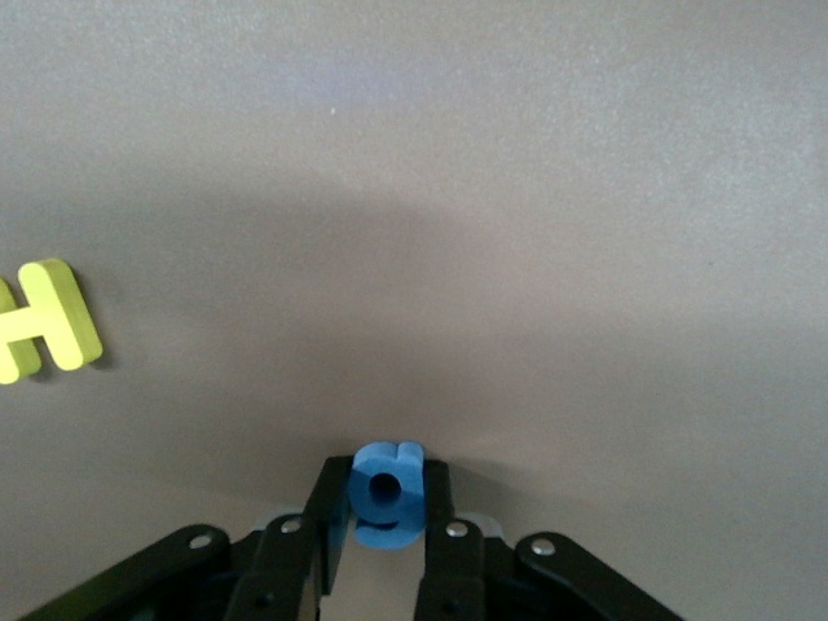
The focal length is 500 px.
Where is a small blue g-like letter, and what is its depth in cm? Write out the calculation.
Location: (386, 494)
Endpoints: (386, 443), (386, 549)
Span in pixels = 549 − 443 = 106 px
True span ≈ 3.1 cm
Distance = focal length × true span ÷ span in pixels = 500 × 3.1 ÷ 106 = 14.6 cm
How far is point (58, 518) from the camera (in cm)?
16.3
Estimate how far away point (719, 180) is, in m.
0.131
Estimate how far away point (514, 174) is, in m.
0.132
